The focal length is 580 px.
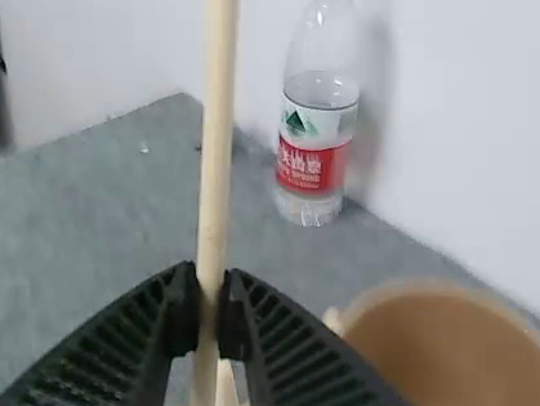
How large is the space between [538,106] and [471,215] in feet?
0.351

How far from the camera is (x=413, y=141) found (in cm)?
48.0

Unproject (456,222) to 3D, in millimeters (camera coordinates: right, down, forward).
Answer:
(149, 15, 484)

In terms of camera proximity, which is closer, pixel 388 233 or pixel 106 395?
pixel 106 395

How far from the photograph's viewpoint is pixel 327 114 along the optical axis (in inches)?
17.69

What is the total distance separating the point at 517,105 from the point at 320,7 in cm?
15.1

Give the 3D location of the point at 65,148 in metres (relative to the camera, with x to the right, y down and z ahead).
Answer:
(-0.200, -0.053, 0.559)

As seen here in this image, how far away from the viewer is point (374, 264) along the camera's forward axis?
0.474 metres

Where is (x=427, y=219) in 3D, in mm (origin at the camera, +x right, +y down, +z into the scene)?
(132, 14, 505)

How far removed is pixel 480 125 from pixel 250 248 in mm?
198

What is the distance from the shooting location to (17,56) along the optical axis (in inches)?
40.09

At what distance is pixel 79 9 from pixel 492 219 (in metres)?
0.613

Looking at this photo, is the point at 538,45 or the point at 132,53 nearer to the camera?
the point at 538,45

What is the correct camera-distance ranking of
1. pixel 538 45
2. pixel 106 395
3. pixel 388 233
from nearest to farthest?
pixel 106 395
pixel 538 45
pixel 388 233

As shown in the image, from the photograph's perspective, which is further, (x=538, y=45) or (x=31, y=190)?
(x=31, y=190)

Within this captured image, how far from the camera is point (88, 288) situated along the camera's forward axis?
1.447 ft

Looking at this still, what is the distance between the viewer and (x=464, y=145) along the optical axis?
44.9 centimetres

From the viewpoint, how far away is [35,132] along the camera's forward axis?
109.8 centimetres

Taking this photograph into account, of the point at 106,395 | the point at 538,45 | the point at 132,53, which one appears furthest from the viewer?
the point at 132,53

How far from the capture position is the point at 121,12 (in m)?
0.713

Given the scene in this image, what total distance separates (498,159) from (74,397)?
0.402 meters

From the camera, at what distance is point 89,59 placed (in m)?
0.826

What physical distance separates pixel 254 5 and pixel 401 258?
26.4 centimetres
